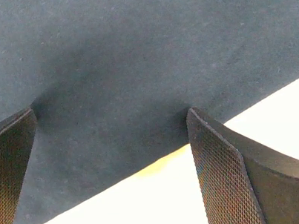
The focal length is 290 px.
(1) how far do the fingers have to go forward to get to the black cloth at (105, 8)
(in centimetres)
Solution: 3.2 centimetres
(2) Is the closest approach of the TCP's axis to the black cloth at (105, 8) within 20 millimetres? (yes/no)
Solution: no
